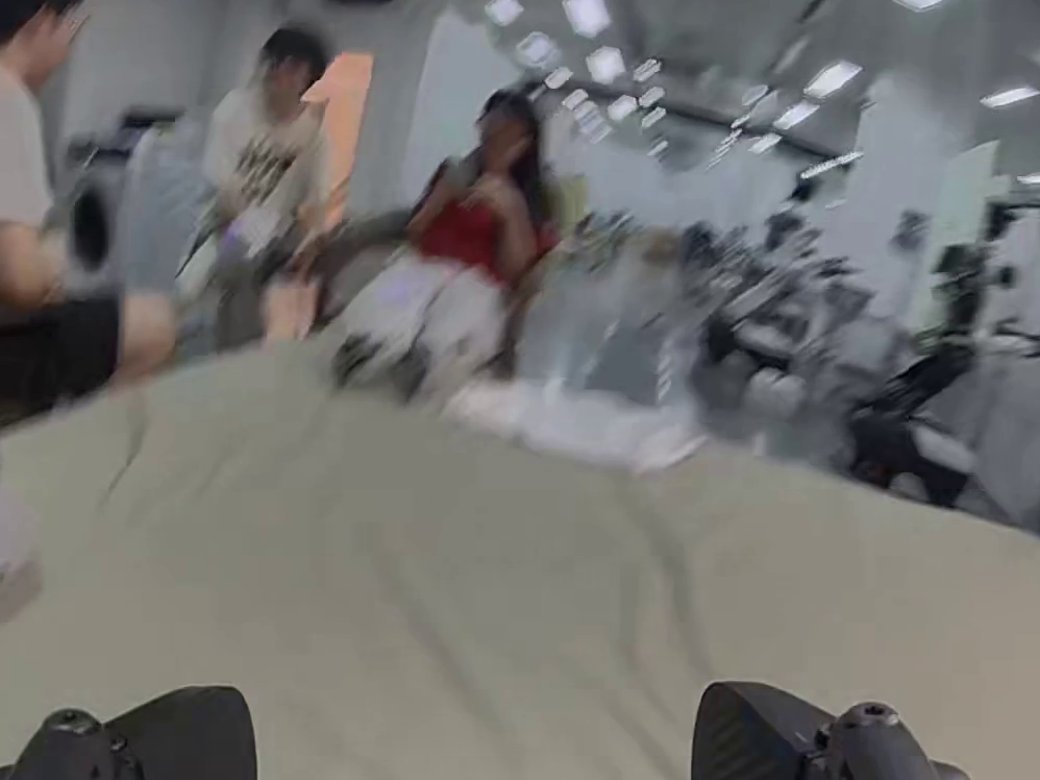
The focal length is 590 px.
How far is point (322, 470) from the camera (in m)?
0.716
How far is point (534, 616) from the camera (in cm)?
53.9
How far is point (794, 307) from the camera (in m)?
3.905
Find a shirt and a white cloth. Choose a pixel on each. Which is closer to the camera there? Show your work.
Shirt: at (270, 164), depth ≈ 173.6 cm
White cloth: at (603, 431), depth ≈ 100.9 cm
Comparison: 100.9 < 173.6
Closer: white cloth
